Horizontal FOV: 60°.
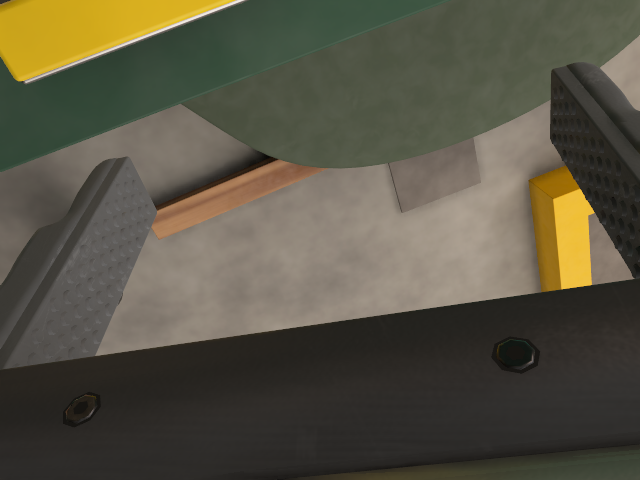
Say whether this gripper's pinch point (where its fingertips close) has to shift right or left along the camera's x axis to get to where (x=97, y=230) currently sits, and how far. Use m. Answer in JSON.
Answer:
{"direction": "left", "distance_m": 0.056}

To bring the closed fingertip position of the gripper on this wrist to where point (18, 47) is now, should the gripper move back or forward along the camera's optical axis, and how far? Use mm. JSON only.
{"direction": "forward", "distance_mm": 25}

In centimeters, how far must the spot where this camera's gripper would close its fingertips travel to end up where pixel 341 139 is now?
107.4

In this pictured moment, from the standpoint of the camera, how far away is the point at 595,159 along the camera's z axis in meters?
0.113

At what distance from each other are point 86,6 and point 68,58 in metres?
0.018

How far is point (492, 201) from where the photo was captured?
1.493 meters

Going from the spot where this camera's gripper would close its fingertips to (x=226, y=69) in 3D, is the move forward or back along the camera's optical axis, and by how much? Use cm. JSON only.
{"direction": "forward", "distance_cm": 13.1}

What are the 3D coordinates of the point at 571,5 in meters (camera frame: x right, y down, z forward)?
(0.520, -0.485, 1.156)

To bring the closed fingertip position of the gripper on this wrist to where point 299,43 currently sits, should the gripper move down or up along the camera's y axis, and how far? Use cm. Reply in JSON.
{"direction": "up", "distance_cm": 7.4}

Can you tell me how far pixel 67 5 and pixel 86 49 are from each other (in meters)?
0.014

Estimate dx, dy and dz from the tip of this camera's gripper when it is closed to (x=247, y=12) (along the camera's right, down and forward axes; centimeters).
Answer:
(-3.9, -8.5, 12.0)

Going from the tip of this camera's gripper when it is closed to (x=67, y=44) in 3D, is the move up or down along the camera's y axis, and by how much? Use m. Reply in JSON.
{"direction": "up", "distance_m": 0.037}

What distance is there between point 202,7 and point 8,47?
0.202 ft

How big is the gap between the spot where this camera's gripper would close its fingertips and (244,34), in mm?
152

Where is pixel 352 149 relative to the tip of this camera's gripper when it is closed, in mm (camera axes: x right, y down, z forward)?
(67, -173, 1075)

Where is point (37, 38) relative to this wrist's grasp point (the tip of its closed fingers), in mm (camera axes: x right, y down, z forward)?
(-93, -38, 25)

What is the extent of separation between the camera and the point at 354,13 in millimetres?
281

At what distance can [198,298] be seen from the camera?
1.454 m

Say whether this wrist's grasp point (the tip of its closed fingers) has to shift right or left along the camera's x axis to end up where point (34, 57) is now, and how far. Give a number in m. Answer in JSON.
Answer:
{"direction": "left", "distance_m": 0.095}

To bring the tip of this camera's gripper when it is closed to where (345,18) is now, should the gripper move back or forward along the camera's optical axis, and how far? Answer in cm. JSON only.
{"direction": "forward", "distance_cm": 13.1}
